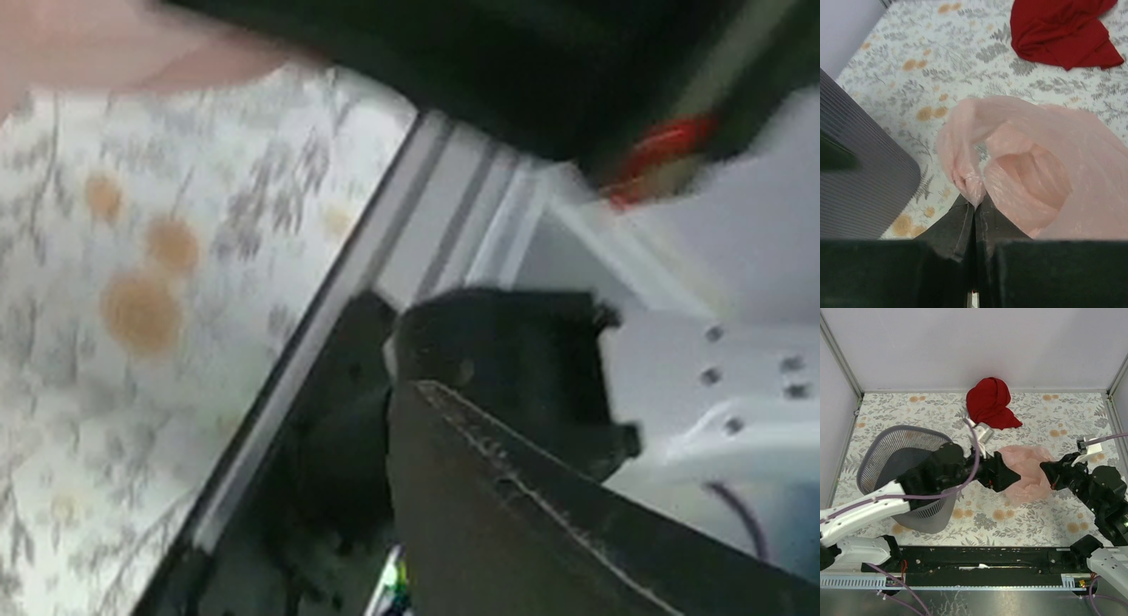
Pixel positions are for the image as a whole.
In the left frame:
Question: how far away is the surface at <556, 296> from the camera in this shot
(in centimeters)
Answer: 45.9 cm.

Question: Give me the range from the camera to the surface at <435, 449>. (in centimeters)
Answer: 13.2 cm.

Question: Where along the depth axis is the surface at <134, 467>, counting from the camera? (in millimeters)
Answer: 486 mm.

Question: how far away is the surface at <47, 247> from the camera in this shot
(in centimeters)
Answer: 49.3 cm.

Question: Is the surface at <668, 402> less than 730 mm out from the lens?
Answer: Yes.

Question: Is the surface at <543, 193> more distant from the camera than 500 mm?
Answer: Yes.

